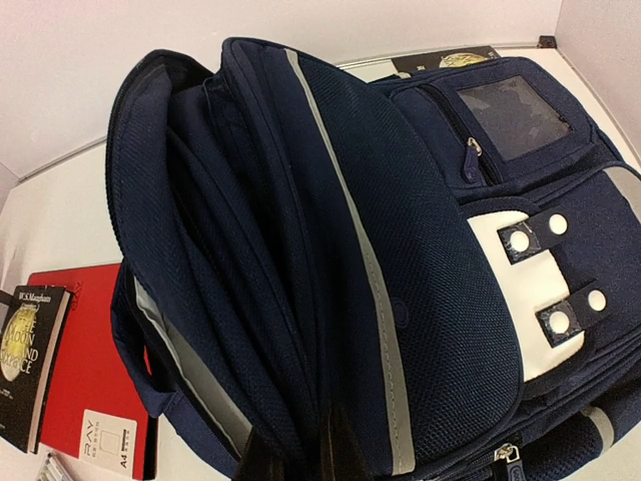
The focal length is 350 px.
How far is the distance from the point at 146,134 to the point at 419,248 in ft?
0.41

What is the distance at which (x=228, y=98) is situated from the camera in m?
0.14

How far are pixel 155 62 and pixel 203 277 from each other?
10.4cm

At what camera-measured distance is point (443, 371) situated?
0.428 ft

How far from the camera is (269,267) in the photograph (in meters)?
0.09

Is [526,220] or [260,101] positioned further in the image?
[526,220]

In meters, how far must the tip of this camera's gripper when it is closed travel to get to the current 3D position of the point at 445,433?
0.06

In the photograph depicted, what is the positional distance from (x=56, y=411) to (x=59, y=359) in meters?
0.07

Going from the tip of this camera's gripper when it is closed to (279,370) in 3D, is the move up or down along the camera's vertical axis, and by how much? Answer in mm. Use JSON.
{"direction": "up", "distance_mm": 19}

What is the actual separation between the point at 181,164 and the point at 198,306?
5.0 centimetres

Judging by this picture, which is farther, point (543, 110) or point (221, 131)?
point (543, 110)

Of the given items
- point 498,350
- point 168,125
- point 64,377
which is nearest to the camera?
point 168,125

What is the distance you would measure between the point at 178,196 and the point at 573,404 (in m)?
0.25

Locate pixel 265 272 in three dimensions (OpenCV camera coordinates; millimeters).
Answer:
(-13, 8, 92)

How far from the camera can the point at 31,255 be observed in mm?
442

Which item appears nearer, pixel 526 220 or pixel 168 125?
pixel 168 125

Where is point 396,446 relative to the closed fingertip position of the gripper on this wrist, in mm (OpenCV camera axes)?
(27, 22, 12)

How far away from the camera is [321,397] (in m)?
0.08

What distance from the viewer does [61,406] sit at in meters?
0.29

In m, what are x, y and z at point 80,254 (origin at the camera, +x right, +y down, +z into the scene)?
(-0.323, 0.018, 0.405)

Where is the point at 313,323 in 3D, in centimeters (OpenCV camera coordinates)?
(0.0, 2.3, 9.5)

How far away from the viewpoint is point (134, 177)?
0.293 feet

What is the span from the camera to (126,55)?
16.58 inches

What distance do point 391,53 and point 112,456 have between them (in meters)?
0.61

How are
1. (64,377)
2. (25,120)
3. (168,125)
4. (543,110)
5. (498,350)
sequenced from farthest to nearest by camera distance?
(25,120) → (64,377) → (543,110) → (498,350) → (168,125)

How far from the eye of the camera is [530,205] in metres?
0.21

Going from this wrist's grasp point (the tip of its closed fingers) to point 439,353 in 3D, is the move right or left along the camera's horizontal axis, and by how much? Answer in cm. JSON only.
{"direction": "right", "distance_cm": 5.1}
